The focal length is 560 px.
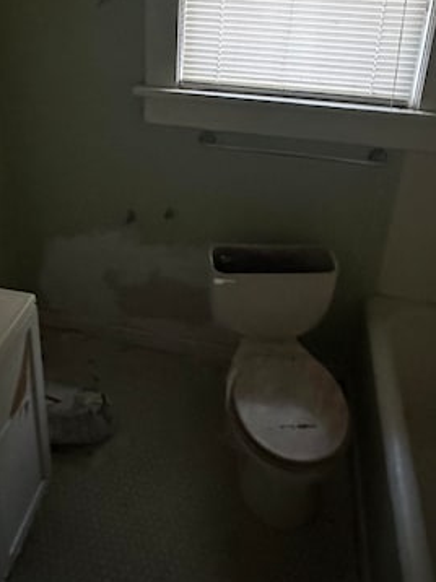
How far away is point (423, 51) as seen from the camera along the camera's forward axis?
5.22 ft

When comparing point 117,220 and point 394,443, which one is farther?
point 117,220

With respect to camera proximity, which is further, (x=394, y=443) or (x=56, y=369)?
(x=56, y=369)

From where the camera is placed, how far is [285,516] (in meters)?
1.86

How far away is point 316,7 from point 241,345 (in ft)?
3.62

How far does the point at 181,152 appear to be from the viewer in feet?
6.21

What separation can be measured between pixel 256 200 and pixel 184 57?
560 millimetres

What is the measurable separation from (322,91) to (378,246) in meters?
0.58

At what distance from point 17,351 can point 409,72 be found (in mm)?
1375

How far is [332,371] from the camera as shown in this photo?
2303 millimetres

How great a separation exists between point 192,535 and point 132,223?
99 cm

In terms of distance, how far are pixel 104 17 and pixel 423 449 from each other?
175cm

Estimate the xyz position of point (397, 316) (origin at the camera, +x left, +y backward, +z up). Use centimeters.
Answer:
(-61, -203, -5)

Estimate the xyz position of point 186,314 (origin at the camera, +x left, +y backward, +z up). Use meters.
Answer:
(0.13, -2.28, -0.07)

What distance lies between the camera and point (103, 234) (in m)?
2.14

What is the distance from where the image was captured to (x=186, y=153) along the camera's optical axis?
1893 millimetres

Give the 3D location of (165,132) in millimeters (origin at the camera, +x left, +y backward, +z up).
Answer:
(182, -1856, 552)

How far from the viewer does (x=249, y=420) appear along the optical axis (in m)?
1.73

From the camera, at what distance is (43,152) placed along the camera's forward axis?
197 cm

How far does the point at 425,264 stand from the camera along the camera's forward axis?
200cm
